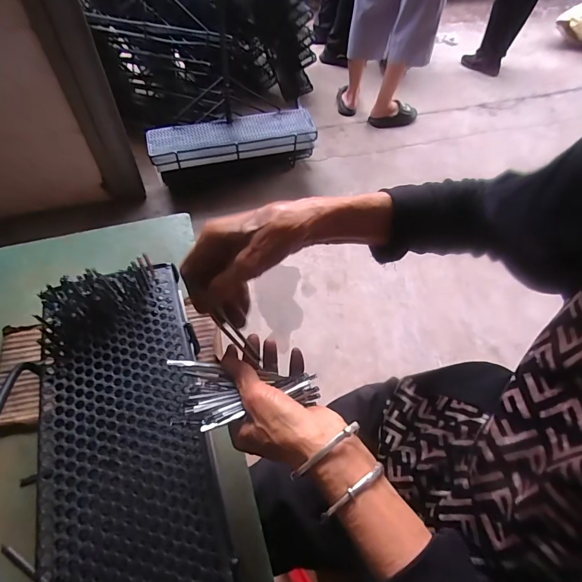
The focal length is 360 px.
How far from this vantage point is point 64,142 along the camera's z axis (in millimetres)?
1186

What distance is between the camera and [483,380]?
39.2 centimetres

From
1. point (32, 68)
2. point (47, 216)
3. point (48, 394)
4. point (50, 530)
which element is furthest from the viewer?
point (47, 216)

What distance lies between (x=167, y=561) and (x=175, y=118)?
172.2cm

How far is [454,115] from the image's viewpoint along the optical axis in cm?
195.6

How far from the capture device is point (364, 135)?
5.716 feet

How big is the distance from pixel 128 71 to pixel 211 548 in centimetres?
181.0

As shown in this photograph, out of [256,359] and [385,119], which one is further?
[385,119]

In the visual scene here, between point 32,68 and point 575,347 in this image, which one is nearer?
point 575,347

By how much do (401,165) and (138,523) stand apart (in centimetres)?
190.2

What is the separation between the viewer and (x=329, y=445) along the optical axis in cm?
26.0

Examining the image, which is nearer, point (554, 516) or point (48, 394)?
point (554, 516)

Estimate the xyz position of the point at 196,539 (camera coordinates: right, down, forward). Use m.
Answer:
(-0.078, 0.201, 0.298)

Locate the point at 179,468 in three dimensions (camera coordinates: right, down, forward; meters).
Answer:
(-0.098, 0.155, 0.318)

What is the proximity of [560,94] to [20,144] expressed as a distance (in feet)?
8.890

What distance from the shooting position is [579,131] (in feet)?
6.509

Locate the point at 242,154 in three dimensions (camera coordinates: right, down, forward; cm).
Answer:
(-19.4, -53.8, 138.2)

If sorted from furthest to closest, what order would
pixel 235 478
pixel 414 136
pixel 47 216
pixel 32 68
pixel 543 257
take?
1. pixel 414 136
2. pixel 47 216
3. pixel 32 68
4. pixel 235 478
5. pixel 543 257

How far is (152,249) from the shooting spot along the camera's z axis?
1.798 ft

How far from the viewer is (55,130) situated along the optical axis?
1.144 metres

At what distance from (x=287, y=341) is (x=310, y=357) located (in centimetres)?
8.8

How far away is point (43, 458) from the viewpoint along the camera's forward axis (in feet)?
1.025

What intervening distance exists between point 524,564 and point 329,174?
165.6 cm
